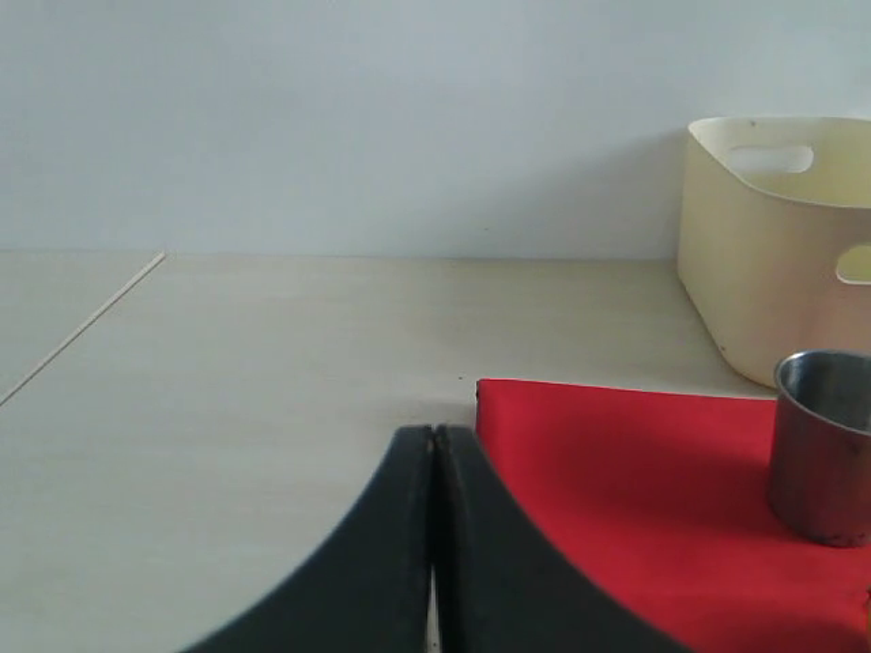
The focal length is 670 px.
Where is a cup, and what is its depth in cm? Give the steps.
Pixel: (824, 446)
Edges: (819, 350), (819, 543)
Span in pixels = 543 - 350 = 193 px
Actual span ~ 10.4 cm
Depth = focal length * actual span / span in pixels = 670 * 10.4 / 193 = 36.1 cm
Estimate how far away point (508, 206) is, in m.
0.679
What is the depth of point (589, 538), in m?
0.358
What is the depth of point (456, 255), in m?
0.708
